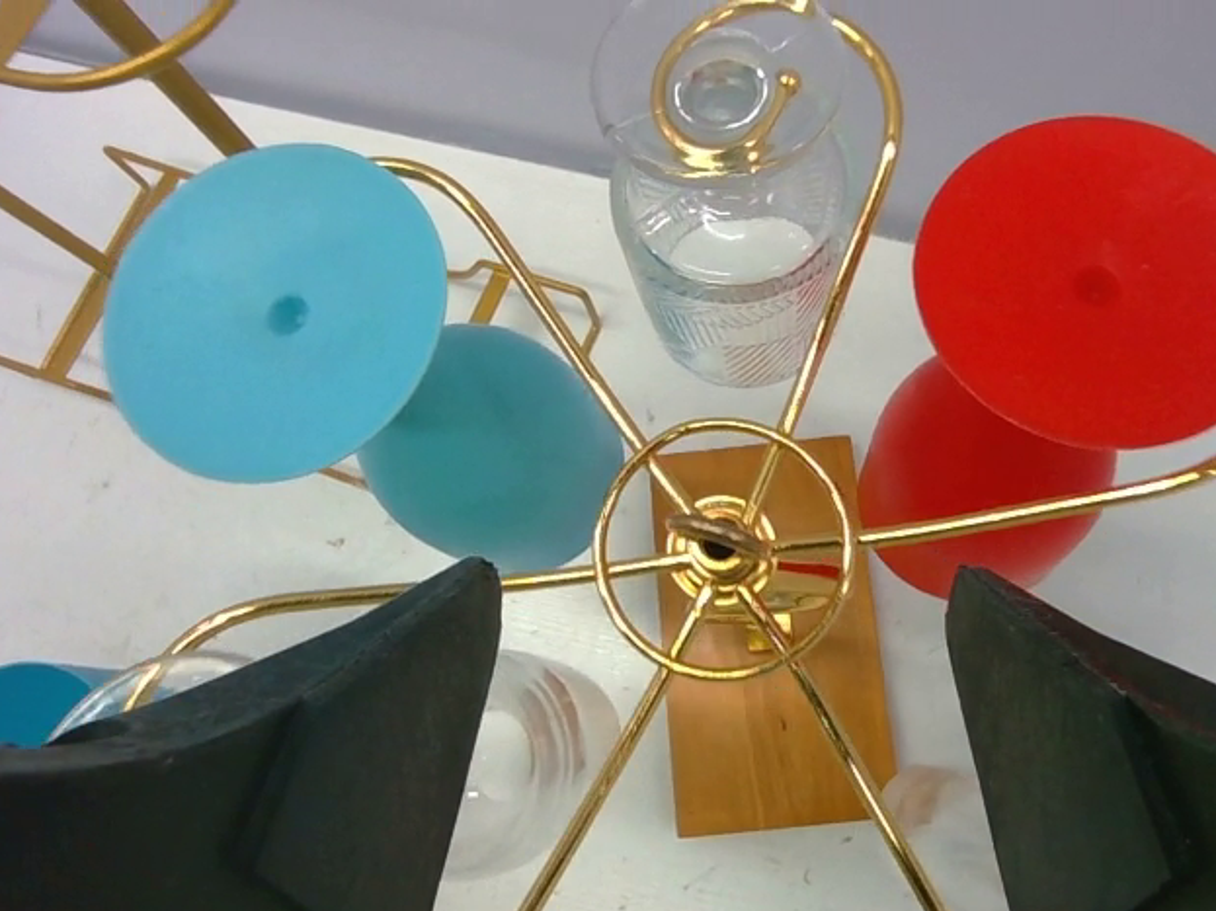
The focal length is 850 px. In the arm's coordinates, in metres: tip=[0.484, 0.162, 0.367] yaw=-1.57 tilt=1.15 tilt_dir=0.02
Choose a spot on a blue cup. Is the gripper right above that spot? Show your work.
Blue cup: at (10, 703)
Spot straight below the gripper: (733, 600)
Error right in the picture ~ -0.318 m
Error up in the picture ~ -0.021 m
Picture right, in the arm's axes = (cos(yaw), sin(yaw)) = (cos(-1.57), sin(-1.57)) = (0.001, -1.000)
Picture up, in the arm's axes = (-sin(yaw), cos(yaw)) = (1.000, 0.001)
Move = error right * picture right + error up * picture up = -0.318 * (0.001, -1.000) + (-0.021) * (1.000, 0.001) = (-0.021, 0.318) m
Goal = tip + move = (0.484, 0.162) + (-0.021, 0.318) = (0.463, 0.480) m
Length of the move = sqrt((-0.021)**2 + 0.318**2) = 0.319 m
Lined up (within 0.02 m)? 0.319 >= 0.02, so no
